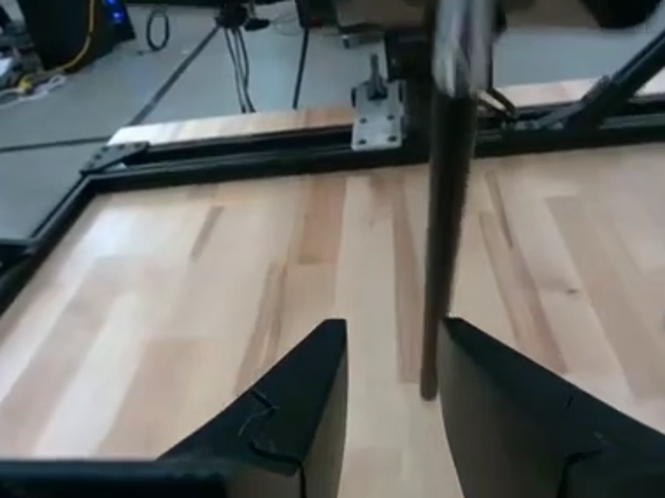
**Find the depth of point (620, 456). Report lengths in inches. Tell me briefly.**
Close to 2.3 in.

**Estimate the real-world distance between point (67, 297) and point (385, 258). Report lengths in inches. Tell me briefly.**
About 10.3 in, straight-line.

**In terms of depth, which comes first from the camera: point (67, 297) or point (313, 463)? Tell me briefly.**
Point (313, 463) is nearer.

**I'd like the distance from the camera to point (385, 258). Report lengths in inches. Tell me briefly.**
17.7 in from the camera.

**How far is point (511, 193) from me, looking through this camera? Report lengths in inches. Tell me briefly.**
Around 19.7 in.

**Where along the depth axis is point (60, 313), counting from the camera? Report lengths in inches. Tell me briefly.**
I'd say 17.9 in.

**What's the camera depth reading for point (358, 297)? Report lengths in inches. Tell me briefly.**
I'd say 16.5 in.

